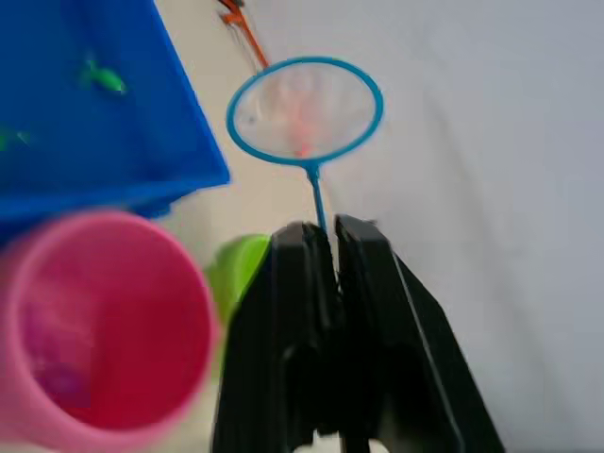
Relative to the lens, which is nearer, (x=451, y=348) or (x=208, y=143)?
(x=451, y=348)

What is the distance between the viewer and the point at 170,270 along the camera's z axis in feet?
0.730

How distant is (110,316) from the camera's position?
0.234m

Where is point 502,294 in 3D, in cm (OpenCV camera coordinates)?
(36.2, 12.8, 66.0)

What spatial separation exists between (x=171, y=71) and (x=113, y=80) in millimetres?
54

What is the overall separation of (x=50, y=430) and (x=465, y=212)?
65.3 centimetres

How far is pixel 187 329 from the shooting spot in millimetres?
226

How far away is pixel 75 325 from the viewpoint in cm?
22.4

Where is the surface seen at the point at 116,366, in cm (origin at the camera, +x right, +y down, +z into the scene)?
(-11.5, 8.9, 22.7)

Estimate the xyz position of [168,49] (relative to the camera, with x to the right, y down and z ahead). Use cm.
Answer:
(-11.8, -15.5, 32.5)

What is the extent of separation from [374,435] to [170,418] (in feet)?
0.503

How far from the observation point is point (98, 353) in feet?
0.754

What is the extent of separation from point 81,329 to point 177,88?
0.211m

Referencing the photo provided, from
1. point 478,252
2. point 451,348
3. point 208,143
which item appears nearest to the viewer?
point 451,348

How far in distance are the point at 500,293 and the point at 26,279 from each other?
27.65 inches

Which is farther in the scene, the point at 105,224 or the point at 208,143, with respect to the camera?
the point at 208,143

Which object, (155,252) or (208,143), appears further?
(208,143)

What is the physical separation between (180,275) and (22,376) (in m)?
0.093

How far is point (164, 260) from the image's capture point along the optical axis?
219 millimetres

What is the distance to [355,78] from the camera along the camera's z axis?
0.175m

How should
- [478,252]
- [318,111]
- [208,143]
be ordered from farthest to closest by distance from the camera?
[478,252] > [208,143] > [318,111]

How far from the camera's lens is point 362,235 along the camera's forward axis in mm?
75

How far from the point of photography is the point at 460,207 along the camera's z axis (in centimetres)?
65.9
